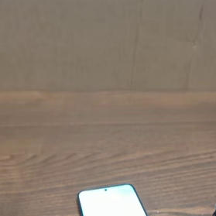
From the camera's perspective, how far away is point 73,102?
56.6 cm

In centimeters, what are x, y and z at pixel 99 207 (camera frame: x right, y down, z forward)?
(-1.0, 11.9, 29.3)

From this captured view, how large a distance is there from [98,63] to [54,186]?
346mm

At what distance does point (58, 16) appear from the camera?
1.798ft

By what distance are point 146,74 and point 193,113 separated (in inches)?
6.05

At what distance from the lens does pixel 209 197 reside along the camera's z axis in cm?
33.2

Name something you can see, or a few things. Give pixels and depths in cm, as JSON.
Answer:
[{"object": "brown cardboard wall", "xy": [99, 34], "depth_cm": 57.7}]

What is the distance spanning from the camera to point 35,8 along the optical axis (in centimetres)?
53.5

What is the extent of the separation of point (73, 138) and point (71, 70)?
21.8cm

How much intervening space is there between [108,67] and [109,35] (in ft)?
0.242

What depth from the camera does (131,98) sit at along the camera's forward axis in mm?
606

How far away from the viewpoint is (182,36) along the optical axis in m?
0.607

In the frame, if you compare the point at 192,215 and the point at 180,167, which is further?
the point at 180,167

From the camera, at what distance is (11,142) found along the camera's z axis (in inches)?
16.44

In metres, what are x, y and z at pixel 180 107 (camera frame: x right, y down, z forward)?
(0.163, -0.001, 0.573)

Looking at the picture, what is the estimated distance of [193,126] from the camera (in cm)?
50.0

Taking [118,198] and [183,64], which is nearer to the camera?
[118,198]

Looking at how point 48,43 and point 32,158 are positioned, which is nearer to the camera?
point 32,158
